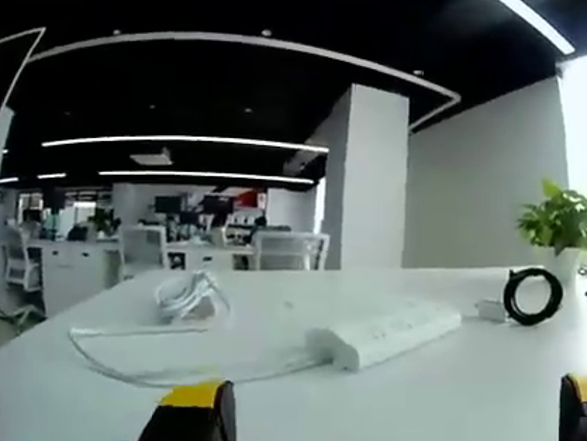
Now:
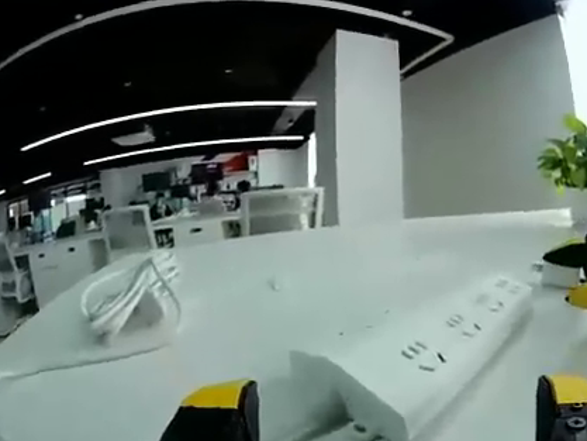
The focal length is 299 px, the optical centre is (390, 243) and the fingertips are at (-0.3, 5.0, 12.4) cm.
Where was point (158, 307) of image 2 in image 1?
[211, 307]
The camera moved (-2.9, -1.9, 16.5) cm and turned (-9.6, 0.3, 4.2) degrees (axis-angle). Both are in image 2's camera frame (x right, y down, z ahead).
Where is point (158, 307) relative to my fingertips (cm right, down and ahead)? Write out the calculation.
In image 1: (211, 307)
Lens distortion: too large to triangulate
Depth by eye ≈ 21.5 cm
Right of the camera ≈ -22.1 cm
Down from the camera ≈ 6.1 cm
From the fingertips = (right, down, depth) - fingertips = (-22.1, 6.1, 21.5) - (-0.3, 5.0, 12.4) = (-21.8, 1.1, 9.1) cm
Would the fingertips close on that exact spot? no
